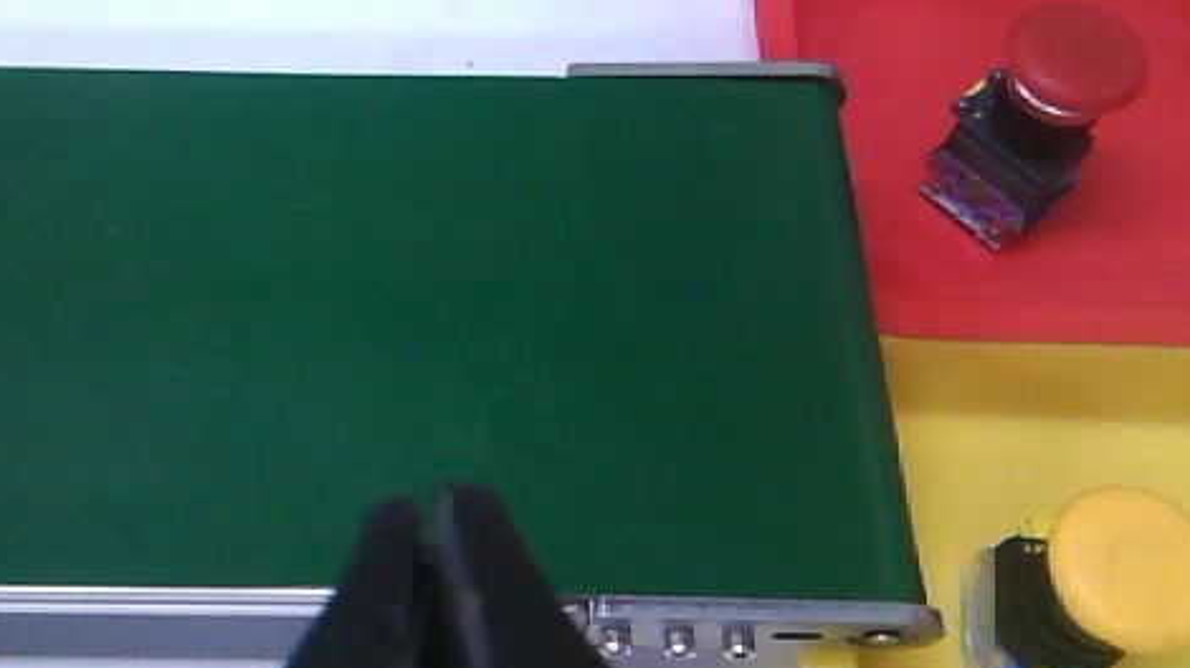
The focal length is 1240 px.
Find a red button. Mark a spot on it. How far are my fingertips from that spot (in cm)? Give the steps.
Where the fingertips would meet: at (456, 593), depth ≈ 11.7 cm
Red button: at (1077, 64), depth ≈ 34.8 cm
Forward = object depth − fingertip depth = 34.8 − 11.7 = 23.1 cm
Right of the fingertips ≈ 17.8 cm
Down from the fingertips ≈ -8.4 cm
Total distance = √(forward² + right² + down²) = √(23.1² + 17.8² + (-8.4)²) = 30.3 cm
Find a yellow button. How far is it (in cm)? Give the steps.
Location: (1138, 573)
Opposite edges: (1136, 489), (1136, 651)
Size in the image = 651 − 489 = 162 px
Actual size ≈ 3.6 cm
Distance from the camera = focal length × actual size ÷ size in the image = 1240 × 3.6 ÷ 162 = 27.6 cm
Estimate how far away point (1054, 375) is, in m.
0.36
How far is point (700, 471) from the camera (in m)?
0.30
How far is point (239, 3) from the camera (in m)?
0.46
